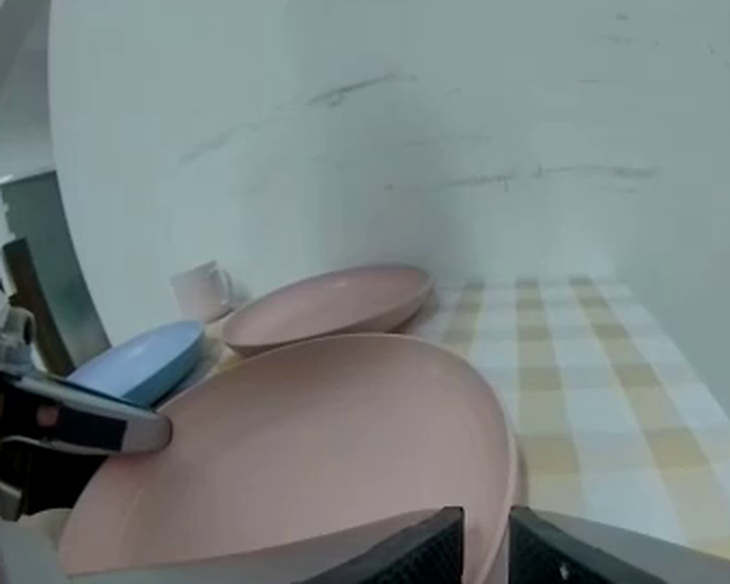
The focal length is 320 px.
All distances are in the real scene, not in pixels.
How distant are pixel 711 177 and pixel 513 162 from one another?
0.268 metres

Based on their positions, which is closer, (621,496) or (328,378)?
(621,496)

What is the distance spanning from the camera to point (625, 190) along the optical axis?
32.4 cm

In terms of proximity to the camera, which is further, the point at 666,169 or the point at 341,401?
the point at 666,169

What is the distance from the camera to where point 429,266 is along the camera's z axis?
47.4cm

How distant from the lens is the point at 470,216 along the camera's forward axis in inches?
16.85

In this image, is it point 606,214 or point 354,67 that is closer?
point 606,214

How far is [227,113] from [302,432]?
0.557m

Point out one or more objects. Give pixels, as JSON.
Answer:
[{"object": "blue plate", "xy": [136, 360]}]

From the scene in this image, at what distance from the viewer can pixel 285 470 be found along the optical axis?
0.619 ft

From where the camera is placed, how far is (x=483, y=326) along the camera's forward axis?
0.298 m

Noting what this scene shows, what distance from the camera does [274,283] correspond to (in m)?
0.613

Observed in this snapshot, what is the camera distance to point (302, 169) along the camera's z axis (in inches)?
20.53

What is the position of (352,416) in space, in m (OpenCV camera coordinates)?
(-0.011, 0.078, 0.203)

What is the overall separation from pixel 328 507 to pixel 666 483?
0.175 meters

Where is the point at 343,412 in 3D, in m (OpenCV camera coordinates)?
(-0.017, 0.077, 0.209)

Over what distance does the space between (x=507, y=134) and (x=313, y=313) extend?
1.109 ft

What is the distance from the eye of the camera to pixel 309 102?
0.485 meters
